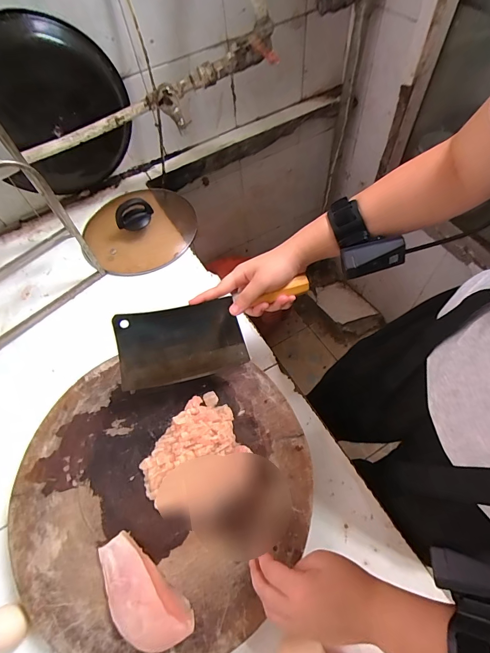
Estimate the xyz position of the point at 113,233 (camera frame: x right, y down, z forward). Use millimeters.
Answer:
(-274, -193, 712)

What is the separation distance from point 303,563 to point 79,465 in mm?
314

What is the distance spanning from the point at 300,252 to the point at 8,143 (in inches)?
17.59

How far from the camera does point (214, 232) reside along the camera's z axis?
3.817 feet

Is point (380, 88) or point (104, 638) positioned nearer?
point (104, 638)

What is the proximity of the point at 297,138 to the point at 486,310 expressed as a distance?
965mm

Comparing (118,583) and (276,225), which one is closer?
(118,583)

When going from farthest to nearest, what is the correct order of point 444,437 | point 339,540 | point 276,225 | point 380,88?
point 276,225, point 380,88, point 339,540, point 444,437

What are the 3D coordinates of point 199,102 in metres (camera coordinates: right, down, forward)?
(-0.109, -0.541, 0.828)

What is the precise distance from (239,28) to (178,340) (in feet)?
2.493

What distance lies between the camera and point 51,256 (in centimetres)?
71.9

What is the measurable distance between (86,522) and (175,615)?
0.156 m

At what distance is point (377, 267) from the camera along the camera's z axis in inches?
15.34

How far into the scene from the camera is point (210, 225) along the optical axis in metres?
1.137

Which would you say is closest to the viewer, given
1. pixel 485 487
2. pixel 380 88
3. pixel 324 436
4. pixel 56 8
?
pixel 485 487

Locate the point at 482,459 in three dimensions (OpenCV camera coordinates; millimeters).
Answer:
(210, 118, 303)

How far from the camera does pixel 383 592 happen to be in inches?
11.85

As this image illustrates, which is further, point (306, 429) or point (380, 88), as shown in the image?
point (380, 88)

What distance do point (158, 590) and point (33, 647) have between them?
185 mm

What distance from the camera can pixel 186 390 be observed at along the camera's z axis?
1.666 ft

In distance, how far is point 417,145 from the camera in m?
0.893

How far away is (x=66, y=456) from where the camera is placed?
0.475 m

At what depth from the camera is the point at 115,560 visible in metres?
0.397
